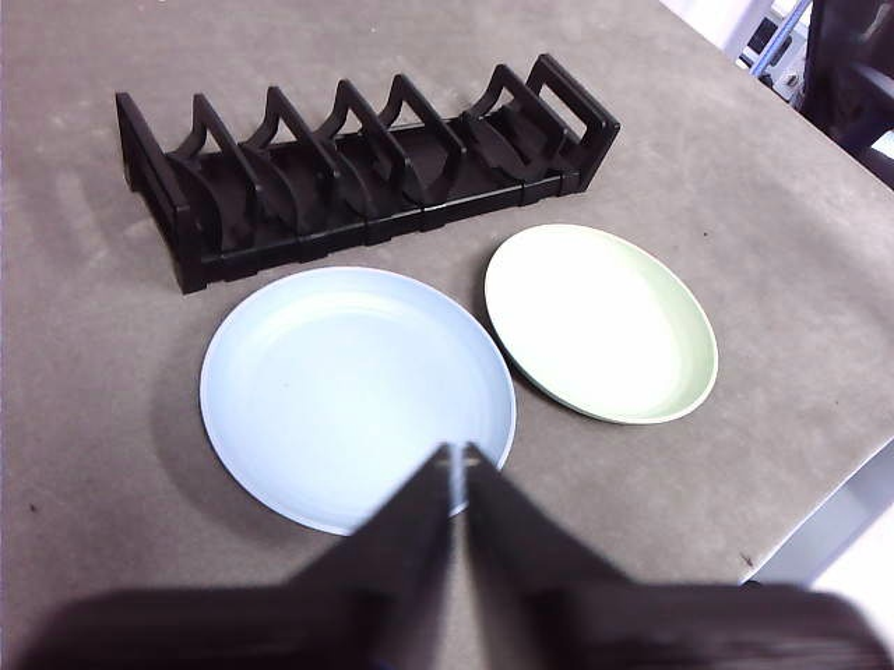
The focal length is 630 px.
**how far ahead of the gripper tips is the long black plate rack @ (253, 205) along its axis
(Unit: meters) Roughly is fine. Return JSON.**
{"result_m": 0.32}

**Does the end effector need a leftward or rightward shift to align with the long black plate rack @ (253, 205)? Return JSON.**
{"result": "left"}

